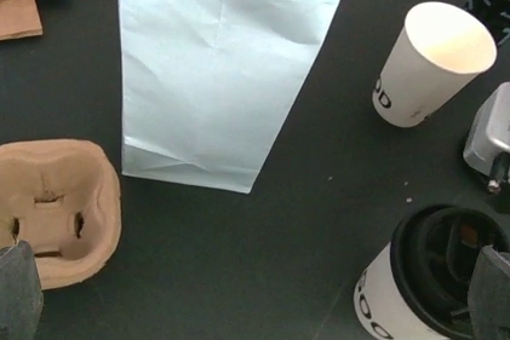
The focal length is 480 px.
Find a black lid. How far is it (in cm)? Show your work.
Pixel: (439, 241)
Opposite edges: (421, 319), (464, 208)
Span in pixels = √((464 - 421)² + (319 - 208)²) = 119 px
Physical span ≈ 7.7 cm
Distance from the camera = focal length · physical span / span in pixels = 480 · 7.7 / 119 = 31.1 cm
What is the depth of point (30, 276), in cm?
9.3
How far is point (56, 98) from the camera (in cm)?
44.2
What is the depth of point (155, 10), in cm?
25.1
